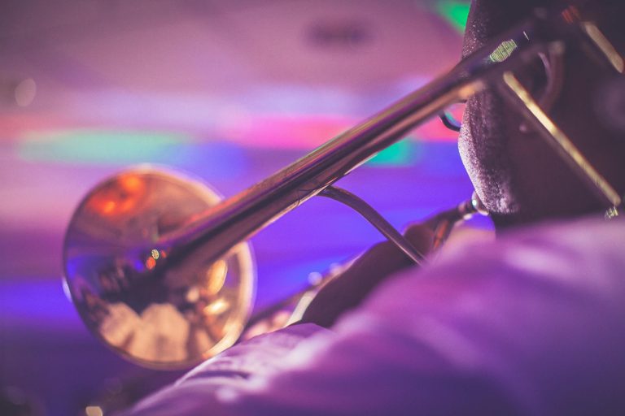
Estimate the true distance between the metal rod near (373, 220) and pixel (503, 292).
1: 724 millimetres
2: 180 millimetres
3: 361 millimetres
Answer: 2
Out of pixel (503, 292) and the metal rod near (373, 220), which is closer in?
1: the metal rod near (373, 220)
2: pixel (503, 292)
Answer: 2
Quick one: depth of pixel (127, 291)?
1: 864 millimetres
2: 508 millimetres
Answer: 2
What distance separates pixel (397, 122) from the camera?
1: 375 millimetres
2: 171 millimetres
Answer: 1
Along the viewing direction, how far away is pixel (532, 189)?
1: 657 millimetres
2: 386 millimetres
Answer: 2
